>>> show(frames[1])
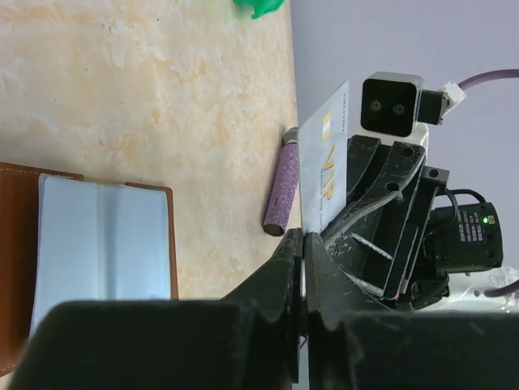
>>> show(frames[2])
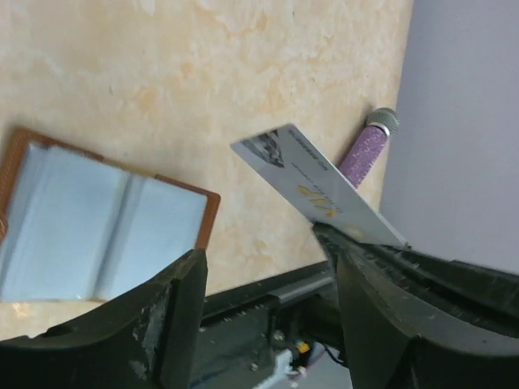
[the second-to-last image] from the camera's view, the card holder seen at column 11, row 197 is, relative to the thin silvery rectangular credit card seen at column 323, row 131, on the left.
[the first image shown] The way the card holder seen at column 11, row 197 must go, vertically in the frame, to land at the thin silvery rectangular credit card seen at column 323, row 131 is up.
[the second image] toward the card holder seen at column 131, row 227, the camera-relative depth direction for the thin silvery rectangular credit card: farther
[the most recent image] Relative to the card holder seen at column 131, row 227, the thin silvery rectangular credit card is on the right in the image.
